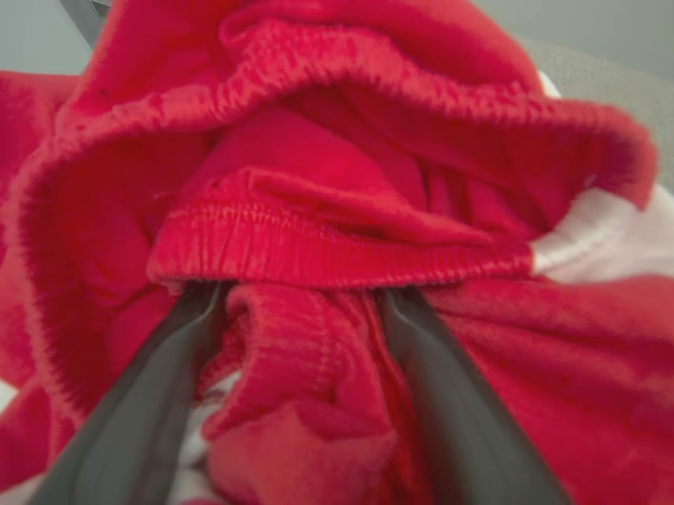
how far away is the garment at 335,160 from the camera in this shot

Close to 8.8 cm.

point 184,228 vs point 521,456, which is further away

I think point 184,228.

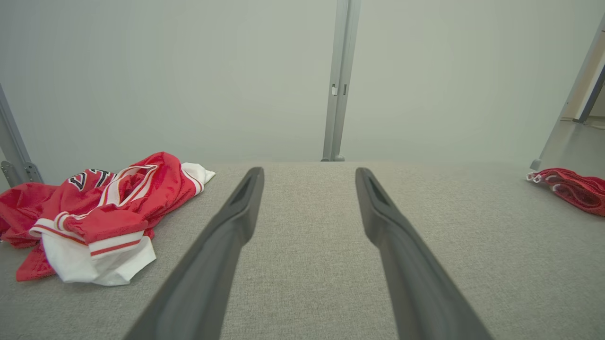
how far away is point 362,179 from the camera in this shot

Close to 9.9 cm.

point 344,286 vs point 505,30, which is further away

I think point 505,30.

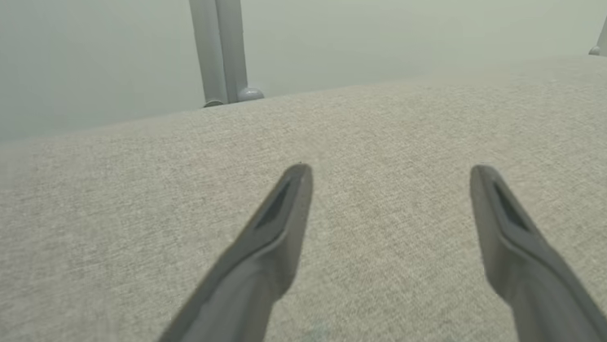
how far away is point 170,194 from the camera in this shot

Close to 20.9 cm.

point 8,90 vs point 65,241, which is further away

I think point 8,90.

